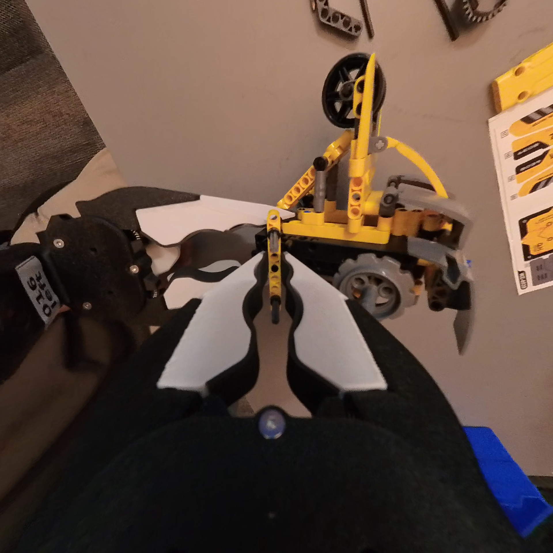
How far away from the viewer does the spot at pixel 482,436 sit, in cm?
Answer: 37.7 cm
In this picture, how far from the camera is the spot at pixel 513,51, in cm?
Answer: 16.1 cm
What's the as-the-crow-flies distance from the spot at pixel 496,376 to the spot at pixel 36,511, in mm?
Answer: 634 mm
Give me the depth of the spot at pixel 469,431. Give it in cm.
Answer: 38.7 cm
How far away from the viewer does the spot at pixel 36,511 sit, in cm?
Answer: 29.4 cm
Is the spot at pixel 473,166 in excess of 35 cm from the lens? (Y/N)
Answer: N
